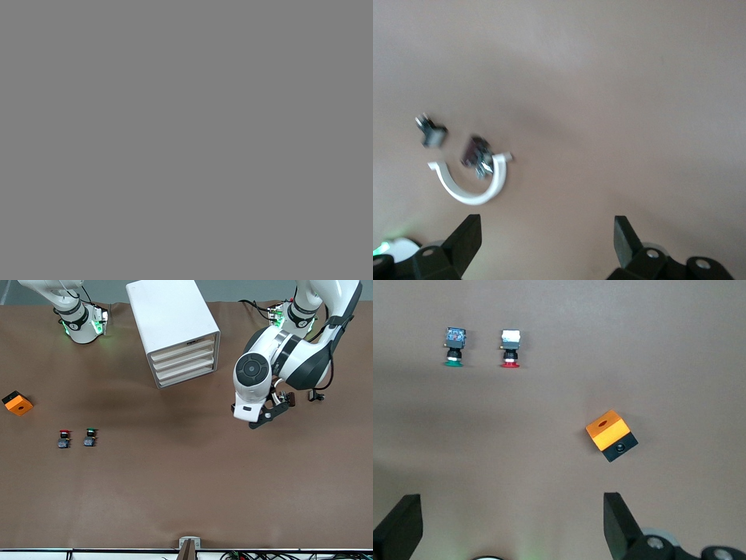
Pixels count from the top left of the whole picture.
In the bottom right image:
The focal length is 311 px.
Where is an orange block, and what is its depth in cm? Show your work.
Position in the image: (611, 435)
Edges: (599, 418), (623, 452)
Size in pixels = √((623 - 599)² + (452 - 418)²) = 42 px
Actual size ≈ 8.8 cm
Distance from the camera = focal length × actual size / size in pixels = 311 × 8.8 / 42 = 65.2 cm
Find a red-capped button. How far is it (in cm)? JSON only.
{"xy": [509, 347], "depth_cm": 62.9}
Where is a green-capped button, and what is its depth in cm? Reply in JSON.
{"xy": [453, 345], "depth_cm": 62.2}
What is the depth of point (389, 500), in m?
0.711
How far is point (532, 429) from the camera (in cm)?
69.0
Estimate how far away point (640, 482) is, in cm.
71.9
